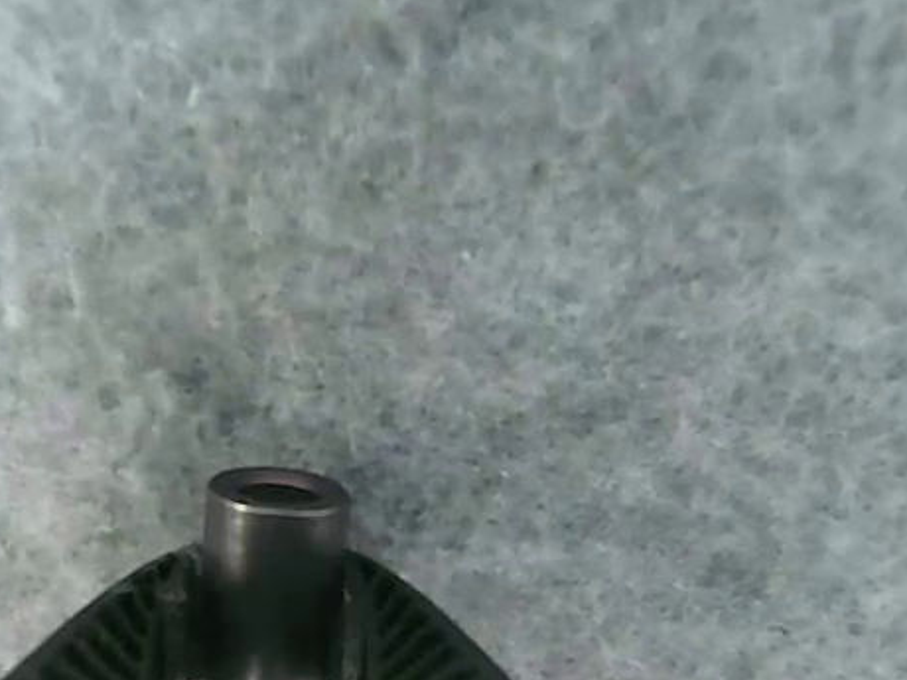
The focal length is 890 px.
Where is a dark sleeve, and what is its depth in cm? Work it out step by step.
Position in the image: (271, 550)
Edges: (202, 611), (344, 619)
Span in the image = √((344 − 202)² + (619 − 611)²) = 142 px
True span ≈ 1.8 cm
Distance from the camera = focal length × true span ÷ span in the image = 890 × 1.8 ÷ 142 = 11.3 cm
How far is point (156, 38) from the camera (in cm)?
11.1
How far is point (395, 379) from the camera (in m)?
0.121
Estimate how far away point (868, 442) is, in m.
0.121
